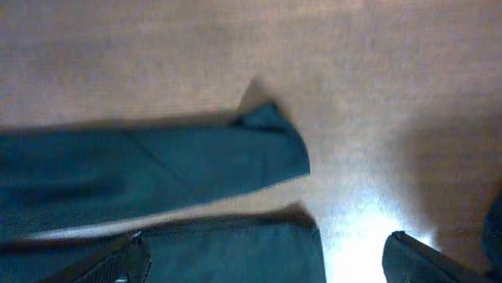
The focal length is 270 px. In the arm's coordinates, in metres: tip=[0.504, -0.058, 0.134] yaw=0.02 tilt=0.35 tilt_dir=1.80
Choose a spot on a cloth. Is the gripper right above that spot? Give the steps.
Cloth: pixel (84, 177)
Spot straight below the gripper: (278, 175)
Error right in the image ≈ -0.176 m
Error up in the image ≈ -0.005 m
Image right, in the arm's axes = (cos(yaw), sin(yaw)) = (cos(0.02), sin(0.02)) = (1.000, 0.020)
Image up, in the arm's axes = (-sin(yaw), cos(yaw)) = (-0.020, 1.000)
Move = error right * image right + error up * image up = -0.176 * (1.000, 0.020) + (-0.005) * (-0.020, 1.000) = (-0.176, -0.009) m
Goal = tip + move = (0.504, -0.058) + (-0.176, -0.009) = (0.328, -0.067) m
Distance to move = sqrt((-0.176)^2 + (-0.009)^2) = 0.176 m
Lined up (within 0.02 m)? 0.176 >= 0.02, so no
